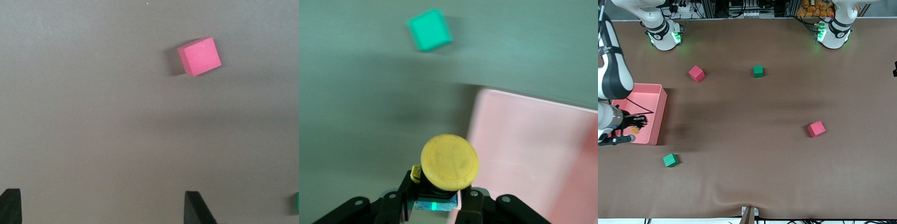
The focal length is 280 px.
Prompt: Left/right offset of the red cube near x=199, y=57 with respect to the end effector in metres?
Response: 0.164 meters right

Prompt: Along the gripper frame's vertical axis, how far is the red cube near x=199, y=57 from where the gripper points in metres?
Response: 0.115 meters up

